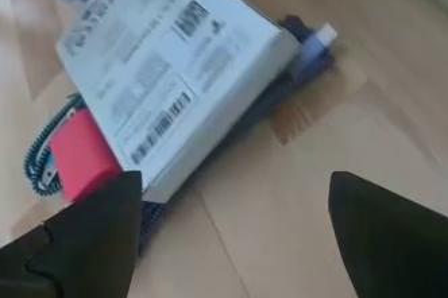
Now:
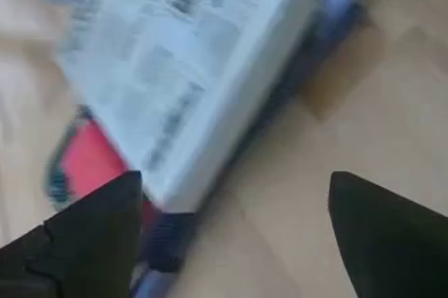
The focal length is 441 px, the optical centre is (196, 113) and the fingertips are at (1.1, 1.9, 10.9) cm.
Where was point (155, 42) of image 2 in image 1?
[156, 53]
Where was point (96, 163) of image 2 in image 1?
[83, 151]
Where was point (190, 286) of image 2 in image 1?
[150, 271]
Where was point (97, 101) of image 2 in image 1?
[92, 95]
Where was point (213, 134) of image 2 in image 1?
[195, 139]
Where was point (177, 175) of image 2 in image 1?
[160, 171]
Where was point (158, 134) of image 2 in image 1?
[148, 132]
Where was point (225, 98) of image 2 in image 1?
[213, 112]
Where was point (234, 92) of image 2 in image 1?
[220, 108]
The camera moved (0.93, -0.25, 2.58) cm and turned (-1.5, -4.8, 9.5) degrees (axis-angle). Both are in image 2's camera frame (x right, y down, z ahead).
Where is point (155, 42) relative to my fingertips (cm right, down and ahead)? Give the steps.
In image 1: (156, 53)
Lens distortion: small
Without the rotation = (156, 53) rotated by (1.5, 4.8, -9.5) degrees = (183, 46)
Parallax in x = 183 - 155 = 28 px
Pixels from centre = 183 - 196 = -13 px
Depth = (focal length * move right - pixels from centre * move ahead) / parallax = (441 * 0.93 - (-13) * 2.58) / 28 = (410.13 - (-33.54)) / 28 = 443.67 / 28 = 15.8 cm
Right of the camera = (x - centre x) * depth / focal length = (155 - 196) * 15.8 / 441 = -1.5 cm
Down from the camera = (y - centre y) * depth / focal length = (42 - 113) * 15.8 / 441 = -2.5 cm
From the fingertips = (right, down, depth) - fingertips = (-1.5, -2.5, 15.8) - (1.1, 1.9, 10.9) = (-2.6, -4.4, 4.9) cm
Between the fingers? no
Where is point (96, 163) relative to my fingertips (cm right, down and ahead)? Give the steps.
In image 1: (83, 151)
Lens distortion: small
Without the rotation = (83, 151) rotated by (1.5, 4.8, -9.5) degrees = (128, 154)
Parallax in x = 128 - 96 = 32 px
Pixels from centre = 128 - 196 = -68 px
Depth = (focal length * move right - pixels from centre * move ahead) / parallax = (441 * 0.93 - (-68) * 2.58) / 32 = (410.13 - (-175.44)) / 32 = 585.57 / 32 = 18.3 cm
Right of the camera = (x - centre x) * depth / focal length = (96 - 196) * 18.3 / 441 = -4.1 cm
Down from the camera = (y - centre y) * depth / focal length = (163 - 113) * 18.3 / 441 = 2.1 cm
From the fingertips = (right, down, depth) - fingertips = (-4.1, 2.1, 18.3) - (1.1, 1.9, 10.9) = (-5.2, 0.2, 7.4) cm
Between the fingers? no
